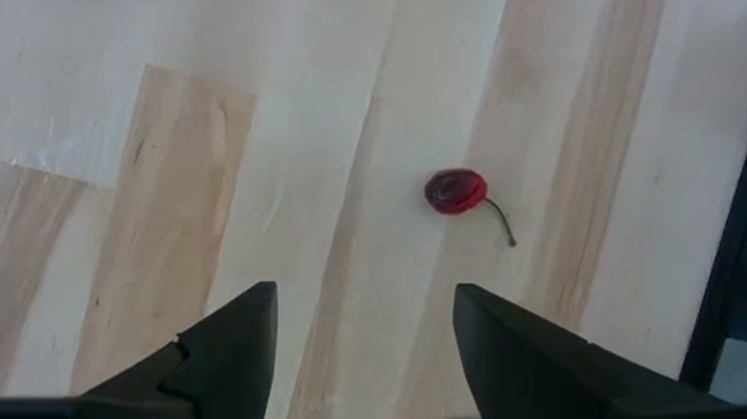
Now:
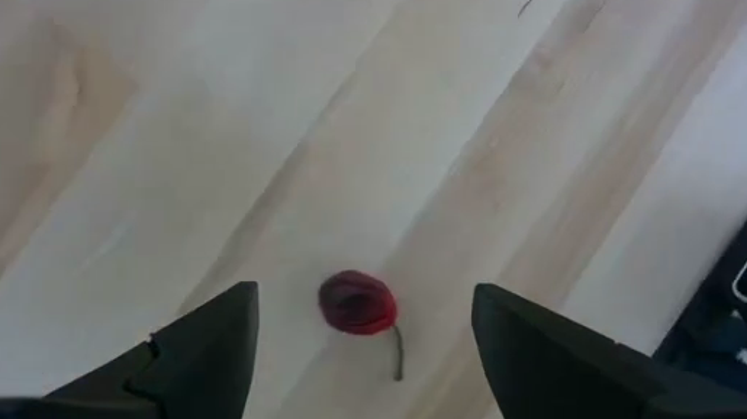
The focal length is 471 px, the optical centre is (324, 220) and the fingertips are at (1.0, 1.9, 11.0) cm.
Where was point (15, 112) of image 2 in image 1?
[194, 143]
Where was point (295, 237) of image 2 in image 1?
[395, 159]
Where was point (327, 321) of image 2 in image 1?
[438, 211]
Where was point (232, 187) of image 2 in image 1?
[339, 142]
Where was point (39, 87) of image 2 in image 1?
[203, 122]
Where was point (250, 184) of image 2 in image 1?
[349, 135]
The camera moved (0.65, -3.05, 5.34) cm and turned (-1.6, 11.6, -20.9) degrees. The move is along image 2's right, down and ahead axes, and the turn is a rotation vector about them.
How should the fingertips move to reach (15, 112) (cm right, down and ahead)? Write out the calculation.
Same point in image 1: (194, 143)
Lens distortion: small
Without the rotation = (194, 143) rotated by (1.6, -11.6, 20.9) degrees = (128, 61)
Shift in x = 128 - 15 = 113 px
Pixels from centre = 128 - 324 = -196 px
Depth = (focal length · move right - pixels from centre · move ahead) / shift = (471 · 0.65 - (-196) · 5.34) / 113 = (306.15 - (-1046.64)) / 113 = 1352.79 / 113 = 12.0 cm
Right of the camera = (x - centre x) · depth / focal length = (15 - 324) · 12.0 / 471 = -7.9 cm
Down from the camera = (y - centre y) · depth / focal length = (112 - 220) · 12.0 / 471 = -2.8 cm
From the fingertips = (right, down, depth) - fingertips = (-7.9, -2.8, 12.0) - (1.0, 1.9, 11.0) = (-8.9, -4.7, 1.0) cm
Would the fingertips close on that exact spot? no
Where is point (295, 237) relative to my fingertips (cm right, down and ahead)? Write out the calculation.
Same point in image 1: (395, 159)
Lens distortion: small
Without the rotation = (395, 159) rotated by (1.6, -11.6, 20.9) degrees = (320, 159)
Shift in y = 159 - 237 = -78 px
Pixels from centre = 159 - 220 = -61 px
Depth = (focal length · move down - pixels from centre · move ahead) / shift = (471 · (-3.05) - (-61) · 5.34) / (-78) = (-1436.55 - (-325.74)) / (-78) = -1110.81 / (-78) = 14.2 cm
Right of the camera = (x - centre x) · depth / focal length = (295 - 324) · 14.2 / 471 = -0.9 cm
Down from the camera = (y - centre y) · depth / focal length = (237 - 220) · 14.2 / 471 = 0.5 cm
From the fingertips = (right, down, depth) - fingertips = (-0.9, 0.5, 14.2) - (1.0, 1.9, 11.0) = (-1.9, -1.4, 3.2) cm
Would the fingertips close on that exact spot? no
